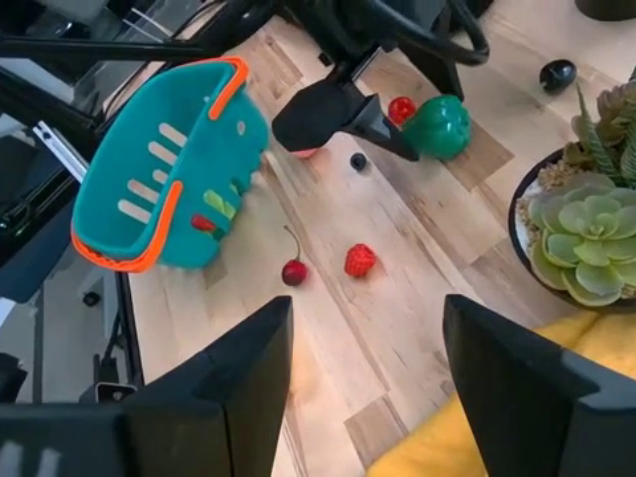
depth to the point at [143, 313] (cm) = 48.5
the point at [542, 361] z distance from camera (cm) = 6.8
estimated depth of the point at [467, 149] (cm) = 35.0
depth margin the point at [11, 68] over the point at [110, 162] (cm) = 8.9
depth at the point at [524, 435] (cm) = 6.9
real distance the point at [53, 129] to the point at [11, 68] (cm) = 8.8
